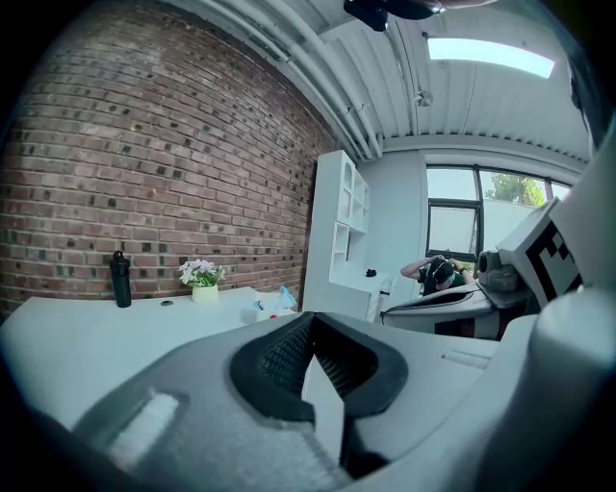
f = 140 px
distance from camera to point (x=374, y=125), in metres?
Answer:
Roughly 1.693 m.
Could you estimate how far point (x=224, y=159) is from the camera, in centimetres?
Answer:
Somewhere near 66.5 cm.
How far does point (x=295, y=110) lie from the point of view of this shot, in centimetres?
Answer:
Around 100.8 cm.
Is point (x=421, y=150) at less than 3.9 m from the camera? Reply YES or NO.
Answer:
YES
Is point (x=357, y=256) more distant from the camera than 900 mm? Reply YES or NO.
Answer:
YES
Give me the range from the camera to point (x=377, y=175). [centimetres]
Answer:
Looks like 205.1 cm.
